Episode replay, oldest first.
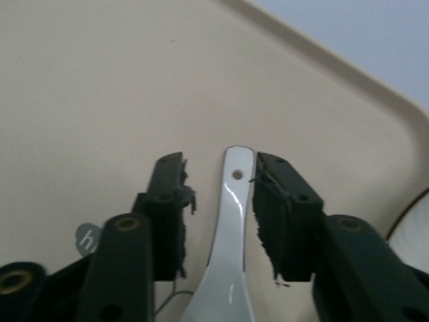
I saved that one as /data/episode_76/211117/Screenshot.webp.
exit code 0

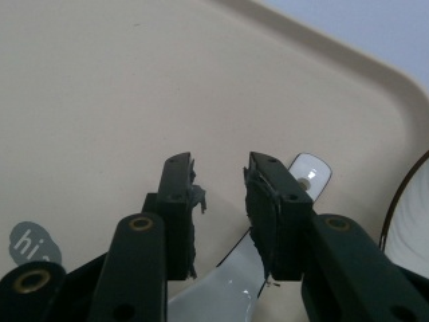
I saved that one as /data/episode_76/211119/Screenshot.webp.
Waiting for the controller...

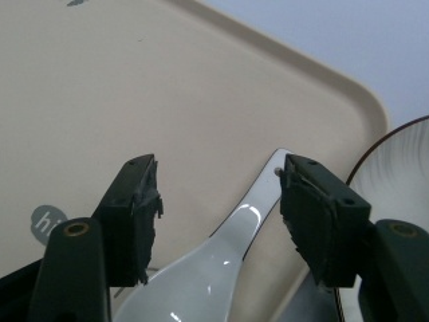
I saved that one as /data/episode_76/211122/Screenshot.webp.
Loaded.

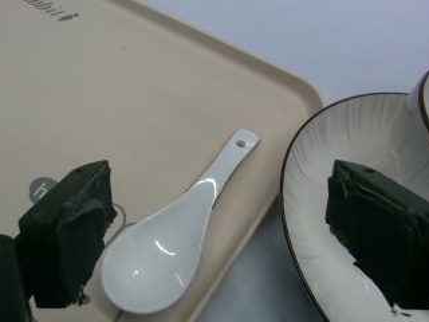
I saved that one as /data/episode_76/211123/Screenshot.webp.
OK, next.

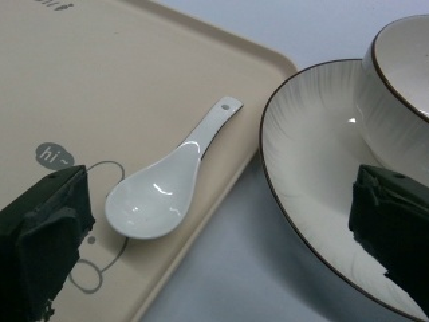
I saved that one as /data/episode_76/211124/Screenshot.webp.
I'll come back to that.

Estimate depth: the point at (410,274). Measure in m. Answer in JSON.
{"answer_m": 0.074}
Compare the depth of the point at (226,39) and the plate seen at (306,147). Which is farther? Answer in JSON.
{"answer": "point at (226,39)"}
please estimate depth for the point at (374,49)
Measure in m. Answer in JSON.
{"answer_m": 0.165}
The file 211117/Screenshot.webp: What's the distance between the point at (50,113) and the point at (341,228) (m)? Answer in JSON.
{"answer_m": 0.196}
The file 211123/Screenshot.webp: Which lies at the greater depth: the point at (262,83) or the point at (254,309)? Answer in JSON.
{"answer": "point at (262,83)"}
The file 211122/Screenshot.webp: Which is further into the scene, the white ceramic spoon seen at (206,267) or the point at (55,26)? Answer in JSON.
{"answer": "point at (55,26)"}
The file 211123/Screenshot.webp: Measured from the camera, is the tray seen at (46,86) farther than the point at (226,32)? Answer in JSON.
{"answer": false}
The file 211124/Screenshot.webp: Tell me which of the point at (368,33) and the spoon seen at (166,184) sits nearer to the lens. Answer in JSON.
{"answer": "spoon seen at (166,184)"}
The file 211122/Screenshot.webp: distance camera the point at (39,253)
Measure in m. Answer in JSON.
{"answer_m": 0.148}
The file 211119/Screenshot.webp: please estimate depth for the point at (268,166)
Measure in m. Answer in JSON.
{"answer_m": 0.092}
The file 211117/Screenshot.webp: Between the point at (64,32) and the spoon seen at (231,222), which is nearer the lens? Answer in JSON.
{"answer": "spoon seen at (231,222)"}
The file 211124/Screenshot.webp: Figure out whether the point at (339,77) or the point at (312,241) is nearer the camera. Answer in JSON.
{"answer": "point at (312,241)"}
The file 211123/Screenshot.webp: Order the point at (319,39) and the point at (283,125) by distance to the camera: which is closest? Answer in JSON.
{"answer": "point at (283,125)"}
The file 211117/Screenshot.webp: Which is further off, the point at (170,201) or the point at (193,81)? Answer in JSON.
{"answer": "point at (193,81)"}
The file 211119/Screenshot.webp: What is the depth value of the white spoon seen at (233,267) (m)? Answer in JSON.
{"answer_m": 0.118}
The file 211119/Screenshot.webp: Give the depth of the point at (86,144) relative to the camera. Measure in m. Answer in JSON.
{"answer_m": 0.154}
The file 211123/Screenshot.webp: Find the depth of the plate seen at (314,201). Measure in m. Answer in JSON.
{"answer_m": 0.179}
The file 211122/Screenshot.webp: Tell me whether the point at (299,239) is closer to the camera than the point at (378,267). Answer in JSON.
{"answer": false}
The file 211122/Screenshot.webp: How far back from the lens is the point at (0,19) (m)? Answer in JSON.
{"answer_m": 0.227}
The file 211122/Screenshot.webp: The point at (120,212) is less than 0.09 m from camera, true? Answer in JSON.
{"answer": true}
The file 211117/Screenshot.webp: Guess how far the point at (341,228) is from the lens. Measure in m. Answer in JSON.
{"answer_m": 0.071}
